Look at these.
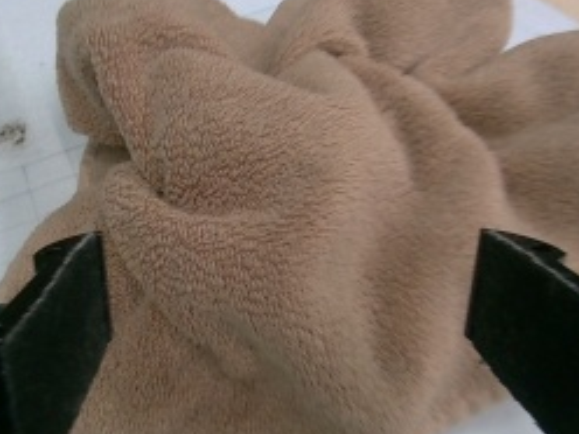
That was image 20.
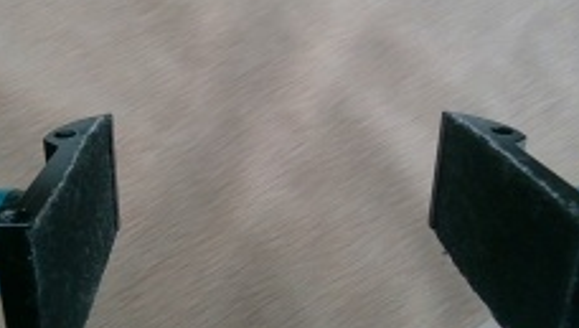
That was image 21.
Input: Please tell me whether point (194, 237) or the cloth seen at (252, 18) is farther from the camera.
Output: cloth seen at (252, 18)
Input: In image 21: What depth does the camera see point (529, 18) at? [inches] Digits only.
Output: 9.4
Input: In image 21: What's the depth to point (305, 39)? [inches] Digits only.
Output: 9.0
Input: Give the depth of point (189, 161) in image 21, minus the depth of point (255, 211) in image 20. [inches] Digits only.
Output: 2.2
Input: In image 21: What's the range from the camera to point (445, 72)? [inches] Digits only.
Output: 8.8
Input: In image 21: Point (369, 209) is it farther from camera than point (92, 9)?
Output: no
